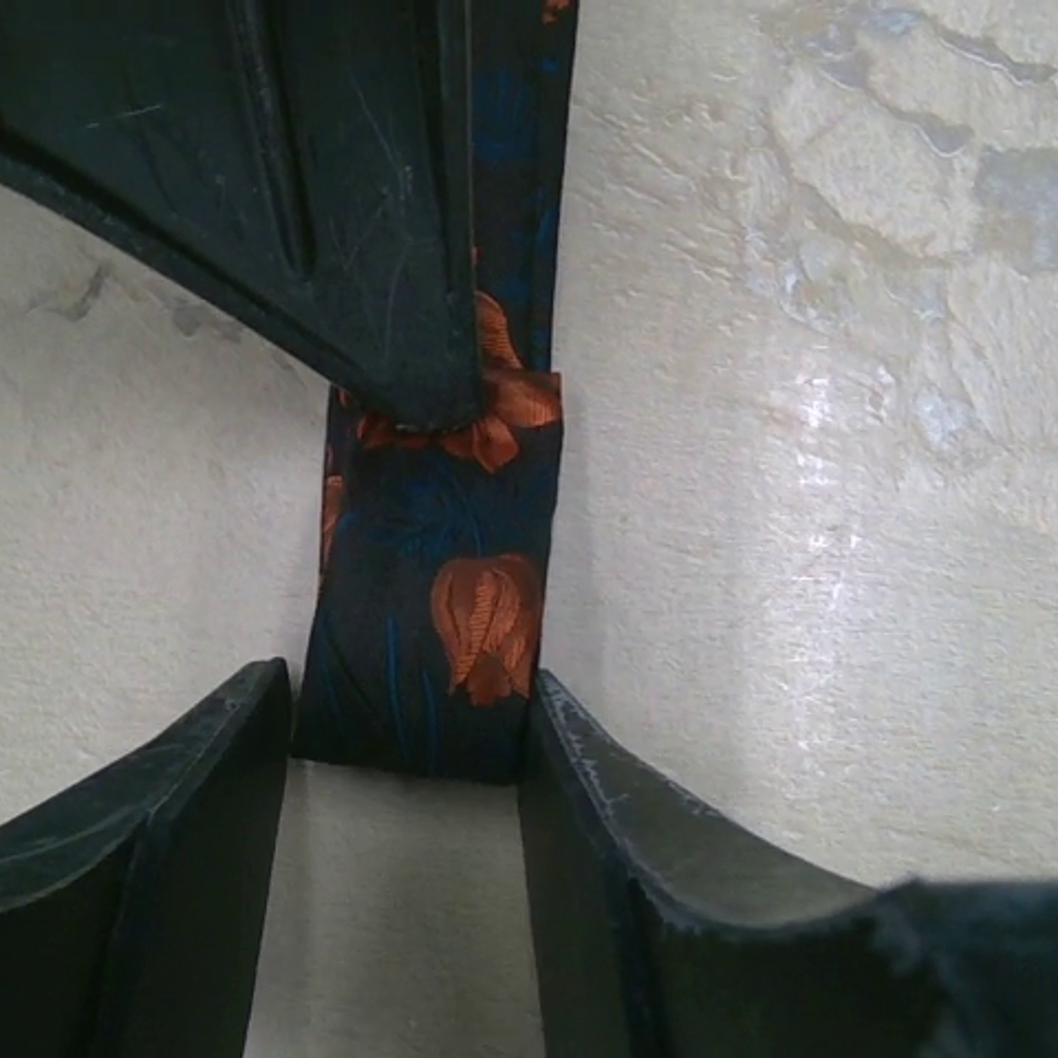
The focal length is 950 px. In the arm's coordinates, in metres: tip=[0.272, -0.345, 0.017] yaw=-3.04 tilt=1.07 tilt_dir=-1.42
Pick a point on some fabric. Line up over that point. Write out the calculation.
Fabric: at (437, 497)
Where the gripper would land: (399, 690)
Gap right in the image ≈ 0.006 m
Gap up in the image ≈ 0.029 m
Image right, in the arm's axes = (cos(yaw), sin(yaw)) = (cos(-3.04), sin(-3.04)) = (-0.995, -0.101)
Image up, in the arm's axes = (-sin(yaw), cos(yaw)) = (0.101, -0.995)
Move = gap right * image right + gap up * image up = 0.006 * (-0.995, -0.101) + 0.029 * (0.101, -0.995) = (-0.003, -0.029) m
Target = tip + move = (0.272, -0.345) + (-0.003, -0.029) = (0.269, -0.374) m
Length of the move = sqrt((-0.003)^2 + (-0.029)^2) = 0.029 m
Lined up to begin with (within 0.02 m)? 0.029 >= 0.02, so no
